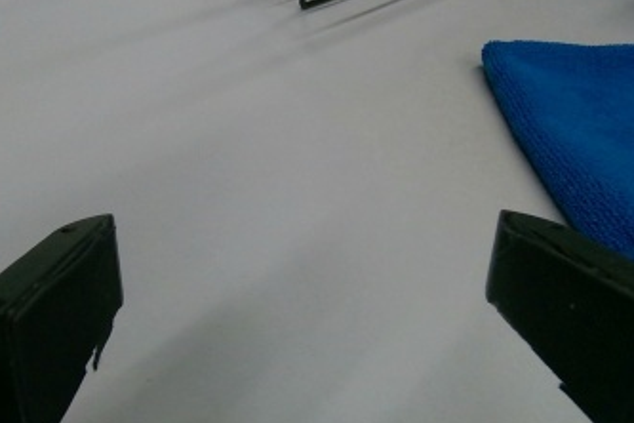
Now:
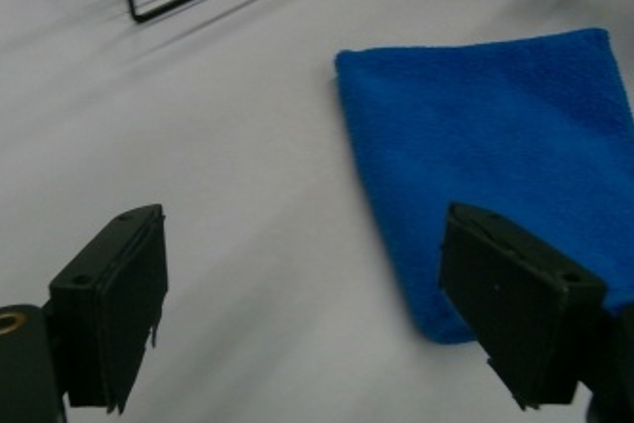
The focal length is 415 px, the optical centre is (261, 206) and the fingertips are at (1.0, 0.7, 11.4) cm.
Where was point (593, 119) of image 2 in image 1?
out of view
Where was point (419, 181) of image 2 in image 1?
[581, 145]
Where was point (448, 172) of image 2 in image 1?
[604, 141]
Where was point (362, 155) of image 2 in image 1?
[524, 123]
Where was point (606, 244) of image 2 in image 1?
out of view
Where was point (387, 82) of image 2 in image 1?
[535, 68]
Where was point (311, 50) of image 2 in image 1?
[455, 42]
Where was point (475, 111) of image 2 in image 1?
[615, 99]
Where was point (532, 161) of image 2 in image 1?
out of view
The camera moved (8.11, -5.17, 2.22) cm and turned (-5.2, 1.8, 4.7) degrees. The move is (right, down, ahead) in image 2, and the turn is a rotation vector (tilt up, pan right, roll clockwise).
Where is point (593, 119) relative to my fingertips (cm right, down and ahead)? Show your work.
In image 1: out of view, so can't triangulate
Depth ≈ 21.8 cm
Right of the camera ≈ 17.6 cm
Down from the camera ≈ -4.6 cm
Offset = (right, down, depth) - fingertips = (17.6, -4.6, 21.8) - (1.0, 0.7, 11.4) = (16.6, -5.3, 10.4) cm
Between the fingers? no
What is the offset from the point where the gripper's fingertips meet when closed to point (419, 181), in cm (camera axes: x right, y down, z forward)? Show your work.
In image 1: (581, 145)
Lens distortion: small
Without the rotation = (581, 145) rotated by (5.2, -1.8, -4.7) degrees = (559, 82)
Parallax in x = 559 - 419 = 140 px
Pixels from centre = 559 - 261 = 298 px
Depth = (focal length · move right - pixels from centre · move ahead) / parallax = (415 · 8.11 - 298 · 2.22) / 140 = (3365.65 - 661.56) / 140 = 2704.09 / 140 = 19.3 cm
Right of the camera = (x - centre x) · depth / focal length = (419 - 261) · 19.3 / 415 = 7.3 cm
Down from the camera = (y - centre y) · depth / focal length = (181 - 206) · 19.3 / 415 = -1.2 cm
Offset = (right, down, depth) - fingertips = (7.3, -1.2, 19.3) - (1.0, 0.7, 11.4) = (6.3, -1.9, 7.9) cm
Between the fingers? no
